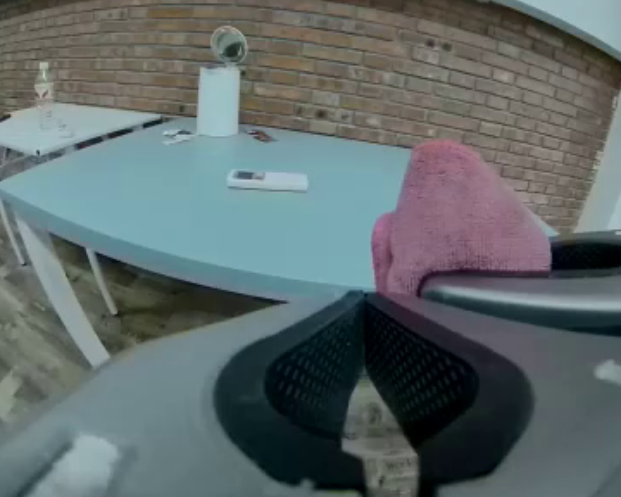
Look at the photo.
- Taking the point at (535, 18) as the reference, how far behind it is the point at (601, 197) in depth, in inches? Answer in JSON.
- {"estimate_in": 12.4}
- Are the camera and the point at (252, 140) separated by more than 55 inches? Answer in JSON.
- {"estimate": false}
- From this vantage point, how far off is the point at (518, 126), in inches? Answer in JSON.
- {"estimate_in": 31.2}
